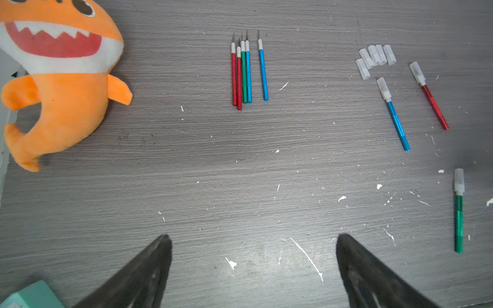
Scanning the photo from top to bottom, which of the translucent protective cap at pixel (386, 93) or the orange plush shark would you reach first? the orange plush shark
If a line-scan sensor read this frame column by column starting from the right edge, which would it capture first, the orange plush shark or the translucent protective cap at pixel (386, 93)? the translucent protective cap
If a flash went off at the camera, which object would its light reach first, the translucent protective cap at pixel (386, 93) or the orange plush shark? the orange plush shark
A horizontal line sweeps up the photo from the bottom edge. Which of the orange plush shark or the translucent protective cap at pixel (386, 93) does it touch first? the translucent protective cap
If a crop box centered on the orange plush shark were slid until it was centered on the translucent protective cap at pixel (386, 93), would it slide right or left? right
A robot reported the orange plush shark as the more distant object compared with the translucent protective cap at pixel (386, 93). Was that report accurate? no
